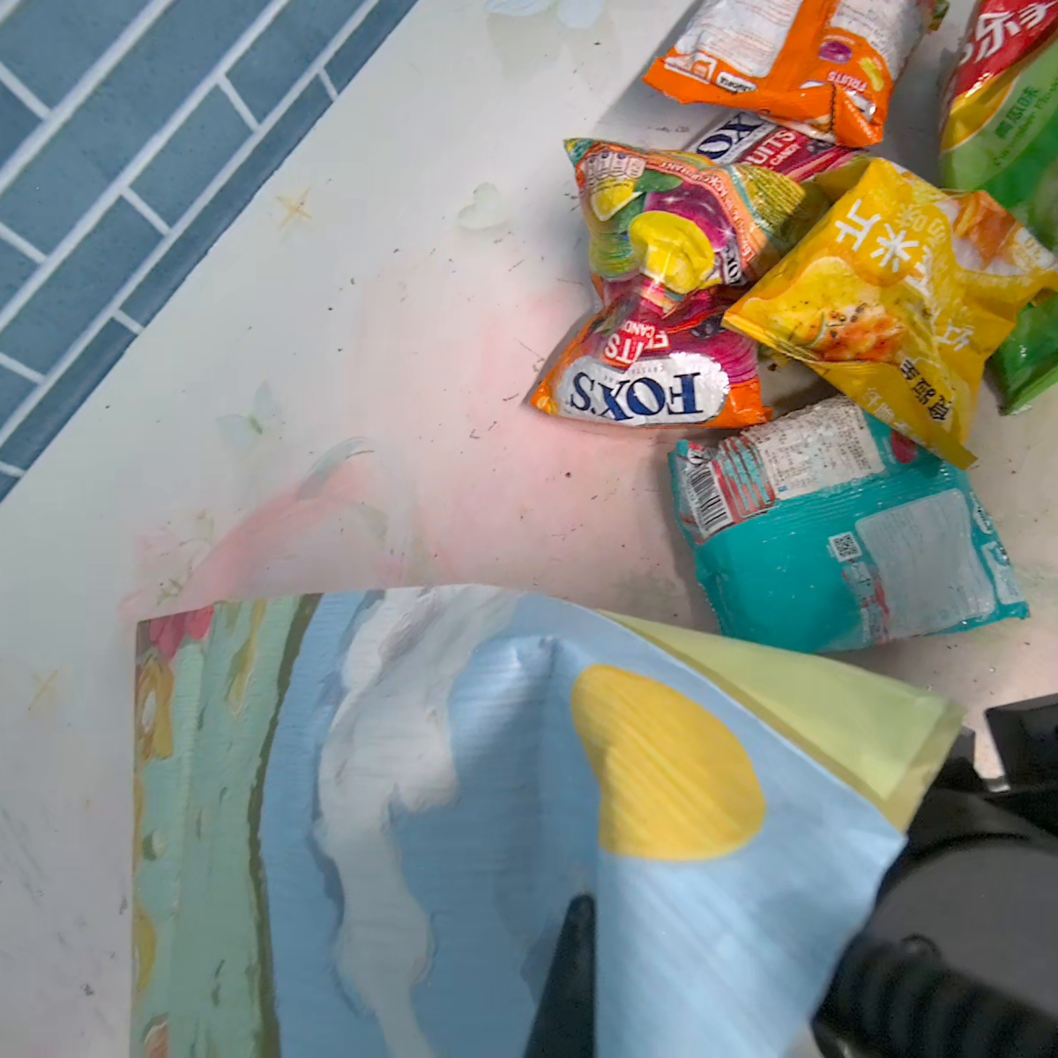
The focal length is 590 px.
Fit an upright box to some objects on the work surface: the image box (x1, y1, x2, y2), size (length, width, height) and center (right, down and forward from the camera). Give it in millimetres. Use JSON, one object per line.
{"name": "teal snack package", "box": [670, 397, 1028, 652], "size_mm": [146, 111, 47], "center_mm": [152, 1, 279]}

